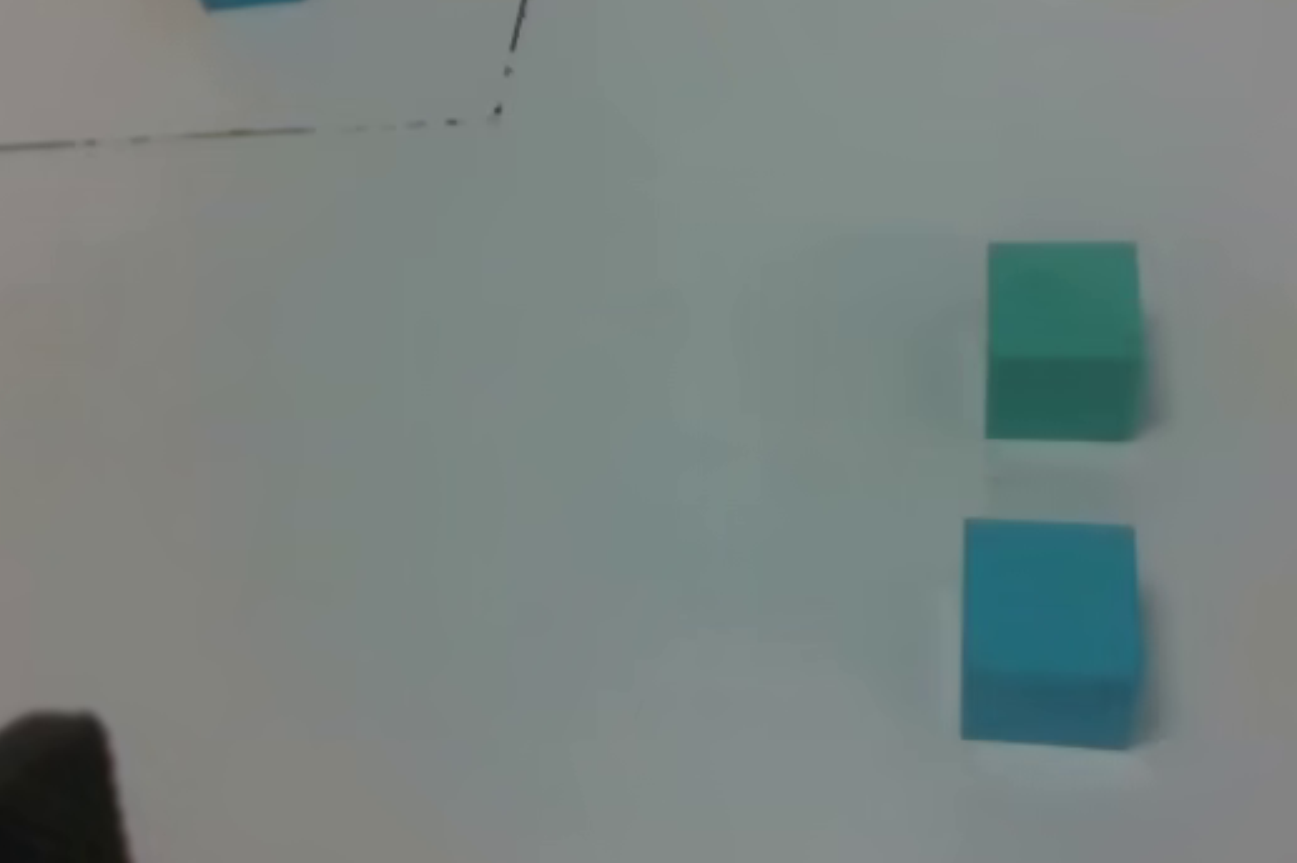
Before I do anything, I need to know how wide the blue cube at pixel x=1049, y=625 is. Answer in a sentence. The true width of the blue cube at pixel x=1049, y=625 is 0.040 m.
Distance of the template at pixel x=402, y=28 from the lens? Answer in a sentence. The template at pixel x=402, y=28 has a depth from the camera of 0.590 m.
